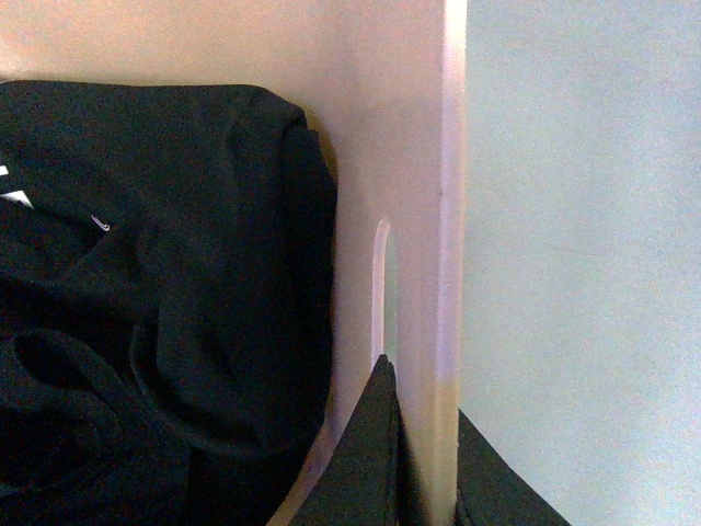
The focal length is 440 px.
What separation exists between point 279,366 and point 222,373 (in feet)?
0.078

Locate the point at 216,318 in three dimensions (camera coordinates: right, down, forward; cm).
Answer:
(-5.6, 2.1, 18.2)

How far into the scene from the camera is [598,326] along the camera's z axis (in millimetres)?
323

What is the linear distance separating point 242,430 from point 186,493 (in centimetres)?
5.9

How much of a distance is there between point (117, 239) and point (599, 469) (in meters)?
0.351

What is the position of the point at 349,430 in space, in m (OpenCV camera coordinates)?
(0.000, 0.027, 0.073)

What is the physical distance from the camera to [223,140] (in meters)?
0.186

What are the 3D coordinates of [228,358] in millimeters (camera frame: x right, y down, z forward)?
(-51, 38, 182)

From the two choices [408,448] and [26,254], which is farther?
[26,254]

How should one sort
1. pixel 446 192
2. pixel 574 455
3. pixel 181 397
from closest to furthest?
pixel 446 192 < pixel 181 397 < pixel 574 455

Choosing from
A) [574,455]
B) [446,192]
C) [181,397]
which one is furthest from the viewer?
[574,455]

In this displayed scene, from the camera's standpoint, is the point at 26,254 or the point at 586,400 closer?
the point at 26,254

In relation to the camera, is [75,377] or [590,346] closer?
[75,377]

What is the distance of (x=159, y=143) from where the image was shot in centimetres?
19.0

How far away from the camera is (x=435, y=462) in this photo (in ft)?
0.228

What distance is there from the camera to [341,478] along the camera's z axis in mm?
65

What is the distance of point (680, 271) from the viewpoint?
1.089 ft

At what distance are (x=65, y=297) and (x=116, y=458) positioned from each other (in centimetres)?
8.3

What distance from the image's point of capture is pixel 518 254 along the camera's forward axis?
1.053 feet

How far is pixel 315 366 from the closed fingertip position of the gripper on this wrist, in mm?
98

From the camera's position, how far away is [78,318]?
0.216 m

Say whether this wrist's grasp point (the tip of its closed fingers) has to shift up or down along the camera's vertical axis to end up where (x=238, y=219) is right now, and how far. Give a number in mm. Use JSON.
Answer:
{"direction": "up", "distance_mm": 43}

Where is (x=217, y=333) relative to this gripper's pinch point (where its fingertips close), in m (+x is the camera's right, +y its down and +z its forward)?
(-0.064, 0.005, 0.081)

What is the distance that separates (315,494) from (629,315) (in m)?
0.341

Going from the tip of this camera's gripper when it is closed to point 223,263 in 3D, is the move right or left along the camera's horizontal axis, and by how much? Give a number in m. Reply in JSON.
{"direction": "left", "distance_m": 0.060}

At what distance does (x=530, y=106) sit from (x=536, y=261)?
11.8cm

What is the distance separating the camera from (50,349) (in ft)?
0.675
